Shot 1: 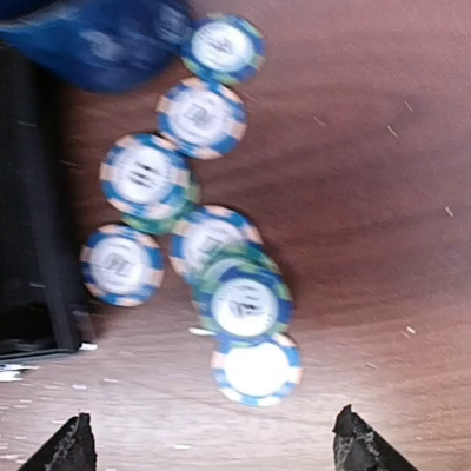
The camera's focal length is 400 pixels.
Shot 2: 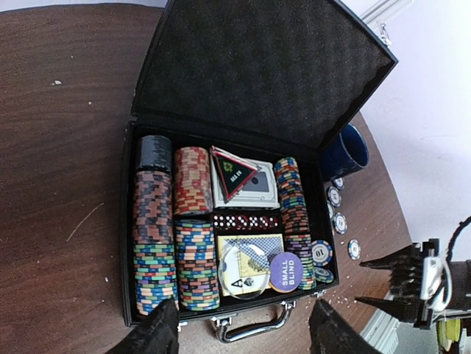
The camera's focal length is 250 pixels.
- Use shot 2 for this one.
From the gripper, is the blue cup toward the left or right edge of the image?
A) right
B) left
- A) right
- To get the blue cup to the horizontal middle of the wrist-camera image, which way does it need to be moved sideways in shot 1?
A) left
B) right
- B) right
